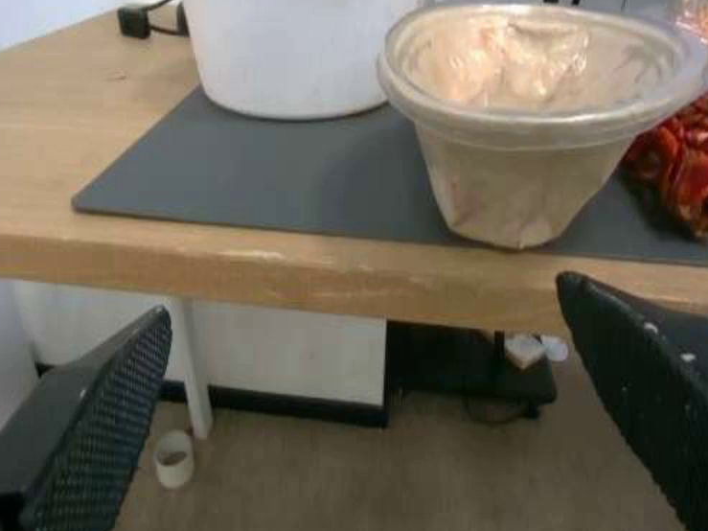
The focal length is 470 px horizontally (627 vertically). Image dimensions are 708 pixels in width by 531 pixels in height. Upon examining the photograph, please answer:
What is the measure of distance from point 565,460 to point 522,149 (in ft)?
3.65

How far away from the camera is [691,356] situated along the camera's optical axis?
82 mm

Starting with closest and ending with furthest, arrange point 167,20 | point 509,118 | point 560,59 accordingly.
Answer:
point 509,118 < point 560,59 < point 167,20

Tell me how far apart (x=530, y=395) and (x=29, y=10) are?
49.91 inches

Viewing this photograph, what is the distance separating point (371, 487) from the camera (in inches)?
41.13

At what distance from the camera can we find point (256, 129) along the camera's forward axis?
0.36m

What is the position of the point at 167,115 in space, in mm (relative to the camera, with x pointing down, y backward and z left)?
(-97, -392, 162)

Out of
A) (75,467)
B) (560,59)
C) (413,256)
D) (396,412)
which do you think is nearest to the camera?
(75,467)

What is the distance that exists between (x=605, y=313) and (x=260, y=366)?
1106 millimetres

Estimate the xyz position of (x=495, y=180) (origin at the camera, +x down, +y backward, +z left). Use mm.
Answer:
(-28, -209, -62)

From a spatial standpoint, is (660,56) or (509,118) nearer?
(509,118)

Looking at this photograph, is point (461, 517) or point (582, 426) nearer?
point (461, 517)

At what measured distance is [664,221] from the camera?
0.875 ft

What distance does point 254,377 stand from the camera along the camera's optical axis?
1.17m

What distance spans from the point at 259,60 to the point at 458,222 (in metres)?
0.19

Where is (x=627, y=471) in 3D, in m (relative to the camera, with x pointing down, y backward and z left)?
(0.357, -1.119, -0.631)

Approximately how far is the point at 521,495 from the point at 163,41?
97.6 centimetres

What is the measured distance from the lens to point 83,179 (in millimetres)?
304

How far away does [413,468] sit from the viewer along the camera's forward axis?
42.75 inches

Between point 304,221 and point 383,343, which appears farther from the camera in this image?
point 383,343

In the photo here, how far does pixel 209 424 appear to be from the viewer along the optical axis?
113.6 centimetres

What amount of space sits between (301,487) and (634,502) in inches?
28.82

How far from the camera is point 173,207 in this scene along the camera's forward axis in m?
0.27
